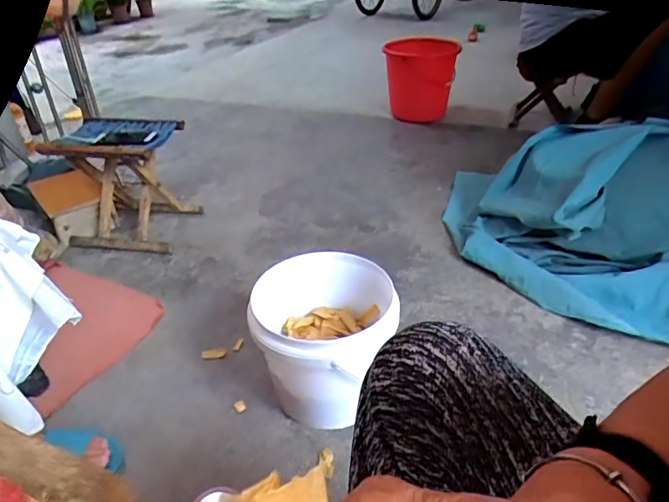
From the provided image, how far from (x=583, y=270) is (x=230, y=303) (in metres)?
0.84

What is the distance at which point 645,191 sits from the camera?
3.855 ft

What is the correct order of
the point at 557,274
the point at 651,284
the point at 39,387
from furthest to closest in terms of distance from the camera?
the point at 557,274 → the point at 651,284 → the point at 39,387

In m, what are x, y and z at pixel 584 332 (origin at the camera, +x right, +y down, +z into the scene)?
(0.545, 0.176, 1.060)

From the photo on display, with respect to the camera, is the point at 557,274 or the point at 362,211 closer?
the point at 557,274

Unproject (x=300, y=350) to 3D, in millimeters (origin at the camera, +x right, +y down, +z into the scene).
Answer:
(-51, 149, 731)

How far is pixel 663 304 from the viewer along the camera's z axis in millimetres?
1048

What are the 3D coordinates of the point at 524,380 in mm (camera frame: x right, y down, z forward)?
(153, 104, 392)

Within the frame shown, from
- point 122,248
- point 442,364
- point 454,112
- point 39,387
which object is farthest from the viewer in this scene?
point 454,112

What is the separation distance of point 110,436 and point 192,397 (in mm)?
148

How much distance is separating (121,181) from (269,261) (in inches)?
26.66

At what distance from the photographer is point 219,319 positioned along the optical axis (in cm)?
110.7

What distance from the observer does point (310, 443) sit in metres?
0.86

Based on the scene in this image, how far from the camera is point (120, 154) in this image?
46.23 inches

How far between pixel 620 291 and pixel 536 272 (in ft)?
0.60

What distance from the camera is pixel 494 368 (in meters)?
0.39

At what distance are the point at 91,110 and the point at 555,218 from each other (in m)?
1.45

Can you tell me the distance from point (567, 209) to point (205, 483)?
3.063 feet

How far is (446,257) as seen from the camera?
129.6 cm

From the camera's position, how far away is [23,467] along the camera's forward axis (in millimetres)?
343

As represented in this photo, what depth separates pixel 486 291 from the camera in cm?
118.2

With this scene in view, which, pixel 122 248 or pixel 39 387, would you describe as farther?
pixel 122 248

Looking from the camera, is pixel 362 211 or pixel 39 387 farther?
pixel 362 211
